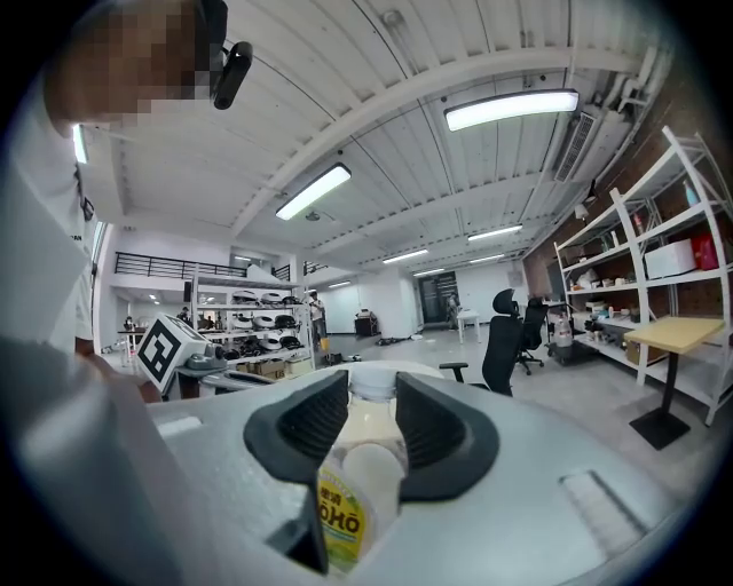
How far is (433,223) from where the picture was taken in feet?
10.537

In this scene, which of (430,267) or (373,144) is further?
(430,267)

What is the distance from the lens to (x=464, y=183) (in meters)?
2.044

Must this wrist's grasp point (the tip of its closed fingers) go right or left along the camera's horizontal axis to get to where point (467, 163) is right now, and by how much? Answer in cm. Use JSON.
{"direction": "right", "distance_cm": 115.4}

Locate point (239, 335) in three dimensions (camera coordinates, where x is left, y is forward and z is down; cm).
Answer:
(180.7, 197.2, 61.8)

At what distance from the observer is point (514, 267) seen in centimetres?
450.6

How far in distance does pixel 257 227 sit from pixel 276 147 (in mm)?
1699

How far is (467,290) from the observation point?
520.6cm

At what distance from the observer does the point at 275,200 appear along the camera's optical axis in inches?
79.14

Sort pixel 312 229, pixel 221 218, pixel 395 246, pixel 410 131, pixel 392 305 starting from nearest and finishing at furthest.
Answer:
1. pixel 410 131
2. pixel 221 218
3. pixel 312 229
4. pixel 395 246
5. pixel 392 305

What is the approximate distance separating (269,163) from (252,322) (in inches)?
83.59

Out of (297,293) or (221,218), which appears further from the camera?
(297,293)

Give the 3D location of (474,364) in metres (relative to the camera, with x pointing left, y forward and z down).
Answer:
(-1.754, 2.601, 1.279)

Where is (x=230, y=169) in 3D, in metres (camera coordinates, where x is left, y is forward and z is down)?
(1.518, 1.308, -1.290)

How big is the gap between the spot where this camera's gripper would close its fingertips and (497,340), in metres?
1.208

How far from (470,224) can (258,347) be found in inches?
181.45

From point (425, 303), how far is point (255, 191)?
209.16 inches

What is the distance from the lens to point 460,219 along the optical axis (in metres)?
3.060

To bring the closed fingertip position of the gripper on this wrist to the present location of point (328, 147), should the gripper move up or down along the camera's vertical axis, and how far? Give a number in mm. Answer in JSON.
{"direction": "up", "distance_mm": 1276}

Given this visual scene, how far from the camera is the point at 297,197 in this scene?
1.592 meters

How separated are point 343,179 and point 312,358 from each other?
2.829 m

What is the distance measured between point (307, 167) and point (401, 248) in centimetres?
322.1

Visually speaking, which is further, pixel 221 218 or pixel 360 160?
pixel 221 218

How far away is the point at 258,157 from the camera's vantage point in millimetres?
1279

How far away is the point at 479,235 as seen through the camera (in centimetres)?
309.1

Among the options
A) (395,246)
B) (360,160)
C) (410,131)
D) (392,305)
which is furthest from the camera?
(392,305)

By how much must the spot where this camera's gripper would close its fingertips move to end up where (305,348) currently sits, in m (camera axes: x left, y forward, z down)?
(1.185, 2.737, 0.970)
